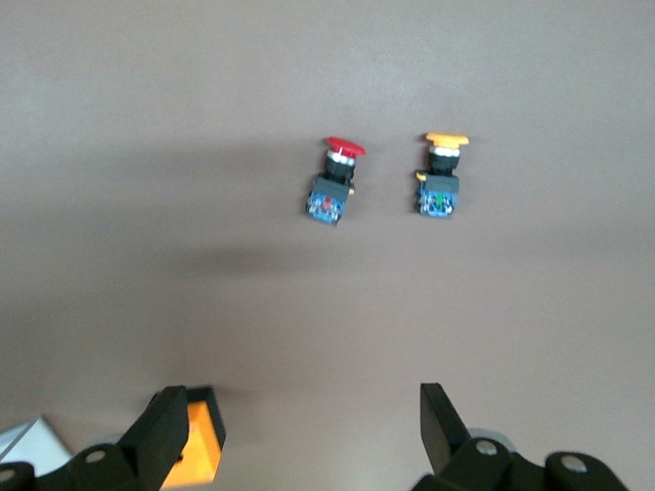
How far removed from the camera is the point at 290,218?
0.41 metres

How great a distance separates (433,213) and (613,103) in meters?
0.20

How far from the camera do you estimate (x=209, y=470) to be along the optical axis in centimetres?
42.4

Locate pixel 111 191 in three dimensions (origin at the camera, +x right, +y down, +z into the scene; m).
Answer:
(-0.219, -0.055, 0.393)

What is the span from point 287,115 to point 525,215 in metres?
0.26

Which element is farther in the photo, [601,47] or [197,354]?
[197,354]

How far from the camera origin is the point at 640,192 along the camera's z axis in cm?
40.4

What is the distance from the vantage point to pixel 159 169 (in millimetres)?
388

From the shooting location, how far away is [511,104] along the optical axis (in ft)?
1.23

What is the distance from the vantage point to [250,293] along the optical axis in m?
0.43

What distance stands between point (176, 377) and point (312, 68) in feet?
1.21

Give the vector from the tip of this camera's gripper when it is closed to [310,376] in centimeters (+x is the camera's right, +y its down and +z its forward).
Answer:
(-1.2, 9.2, 30.0)

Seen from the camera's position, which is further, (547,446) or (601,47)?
(547,446)

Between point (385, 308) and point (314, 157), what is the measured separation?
0.18 meters

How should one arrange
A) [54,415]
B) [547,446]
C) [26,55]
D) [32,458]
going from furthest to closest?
[547,446]
[54,415]
[32,458]
[26,55]

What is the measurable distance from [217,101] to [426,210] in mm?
222

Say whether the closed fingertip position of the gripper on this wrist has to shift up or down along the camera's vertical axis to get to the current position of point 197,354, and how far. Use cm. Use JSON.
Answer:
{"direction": "down", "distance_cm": 6.3}

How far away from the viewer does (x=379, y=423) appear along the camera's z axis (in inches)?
19.15

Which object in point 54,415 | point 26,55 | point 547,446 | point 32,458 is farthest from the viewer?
point 547,446

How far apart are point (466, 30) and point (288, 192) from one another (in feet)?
0.73

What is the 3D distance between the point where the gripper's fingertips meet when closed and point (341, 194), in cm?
23.5

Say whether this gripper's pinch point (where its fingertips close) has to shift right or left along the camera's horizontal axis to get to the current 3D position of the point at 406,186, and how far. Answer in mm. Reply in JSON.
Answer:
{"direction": "right", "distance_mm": 88}

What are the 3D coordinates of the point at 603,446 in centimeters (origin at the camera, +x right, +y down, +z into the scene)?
(35.2, 25.7, 50.5)

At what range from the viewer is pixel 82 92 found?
36.5 cm

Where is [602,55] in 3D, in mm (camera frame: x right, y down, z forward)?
(252, -177, 363)

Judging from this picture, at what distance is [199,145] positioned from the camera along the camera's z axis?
15.03 inches

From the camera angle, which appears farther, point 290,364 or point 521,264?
point 290,364
